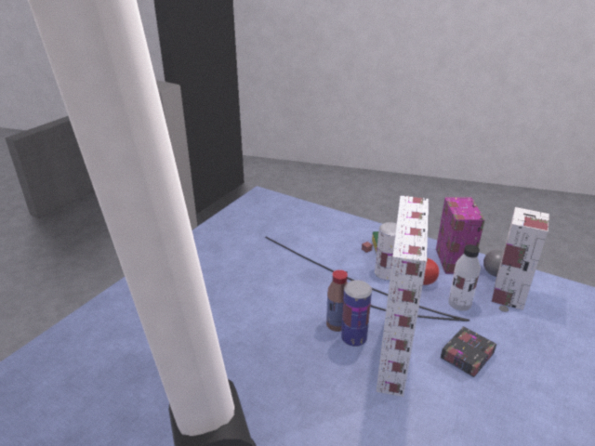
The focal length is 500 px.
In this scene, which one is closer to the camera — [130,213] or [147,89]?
[147,89]

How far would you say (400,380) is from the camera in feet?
2.92

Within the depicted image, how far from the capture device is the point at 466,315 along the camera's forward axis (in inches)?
43.06

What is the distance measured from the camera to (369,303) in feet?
3.17

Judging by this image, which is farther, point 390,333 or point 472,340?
point 472,340

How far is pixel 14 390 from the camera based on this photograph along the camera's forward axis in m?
0.92

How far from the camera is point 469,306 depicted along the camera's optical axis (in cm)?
110.5

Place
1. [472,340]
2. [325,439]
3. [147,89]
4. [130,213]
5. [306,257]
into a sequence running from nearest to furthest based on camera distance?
[147,89] < [130,213] < [325,439] < [472,340] < [306,257]

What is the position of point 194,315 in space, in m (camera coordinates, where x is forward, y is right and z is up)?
(0.566, -0.115, -0.104)

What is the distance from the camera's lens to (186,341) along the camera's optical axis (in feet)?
1.88

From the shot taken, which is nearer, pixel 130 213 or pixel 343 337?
pixel 130 213

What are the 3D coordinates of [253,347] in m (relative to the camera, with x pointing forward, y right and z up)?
(1.012, -0.089, -0.251)

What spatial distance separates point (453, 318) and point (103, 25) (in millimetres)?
916

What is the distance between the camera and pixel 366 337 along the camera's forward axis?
101.6 centimetres

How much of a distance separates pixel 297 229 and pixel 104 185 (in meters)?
0.94

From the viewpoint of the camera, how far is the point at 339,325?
1043mm

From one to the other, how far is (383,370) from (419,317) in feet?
0.77

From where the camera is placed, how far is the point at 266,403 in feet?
2.95

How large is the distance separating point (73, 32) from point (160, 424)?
0.69m

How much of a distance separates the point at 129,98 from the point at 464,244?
92.9 cm

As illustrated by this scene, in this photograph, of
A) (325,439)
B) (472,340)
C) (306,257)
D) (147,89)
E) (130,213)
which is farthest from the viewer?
(306,257)

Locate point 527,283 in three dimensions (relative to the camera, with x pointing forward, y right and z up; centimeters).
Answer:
(107.1, 48.8, -12.9)

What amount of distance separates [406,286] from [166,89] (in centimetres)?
166.2
